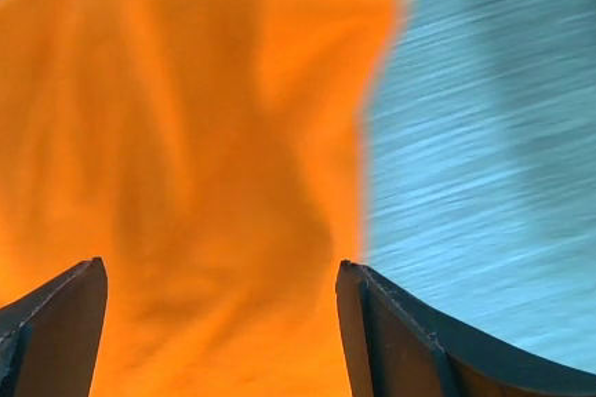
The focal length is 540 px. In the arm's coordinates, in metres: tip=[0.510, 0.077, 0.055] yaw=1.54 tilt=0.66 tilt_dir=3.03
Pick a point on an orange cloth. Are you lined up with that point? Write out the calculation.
Orange cloth: at (145, 110)
Where the gripper would land if lowered vertically: (219, 253)
Offset right in the picture ≈ -0.022 m
Offset up in the picture ≈ 0.043 m
Picture right, in the arm's axes = (cos(yaw), sin(yaw)) = (cos(1.54), sin(1.54)) = (0.031, 1.000)
Picture up, in the arm's axes = (-sin(yaw), cos(yaw)) = (-1.000, 0.031)
Move = offset right × picture right + offset up × picture up = -0.022 × (0.031, 1.000) + 0.043 × (-1.000, 0.031) = (-0.044, -0.021) m
Target = tip + move = (0.510, 0.077) + (-0.044, -0.021) = (0.466, 0.056) m
Length of the move = √((-0.044)² + (-0.021)²) = 0.049 m
Lined up (within 0.02 m)? 0.049 ≥ 0.02, so no
